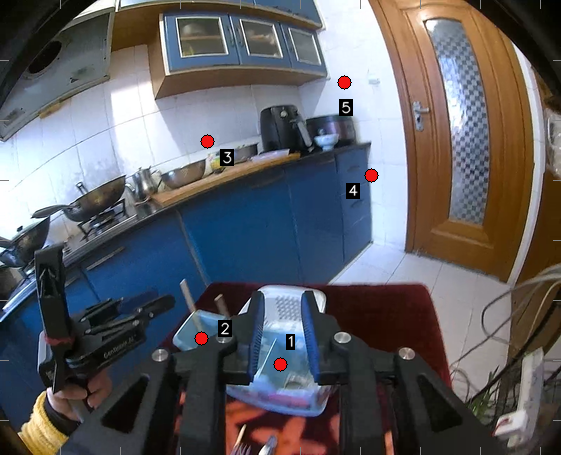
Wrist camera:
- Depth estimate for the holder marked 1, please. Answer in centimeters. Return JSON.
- {"value_cm": 24.9}
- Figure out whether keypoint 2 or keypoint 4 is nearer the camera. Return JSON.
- {"value": "keypoint 2"}
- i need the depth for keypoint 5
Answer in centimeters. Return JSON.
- {"value_cm": 113.5}
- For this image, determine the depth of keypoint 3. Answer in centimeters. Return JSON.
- {"value_cm": 110.2}
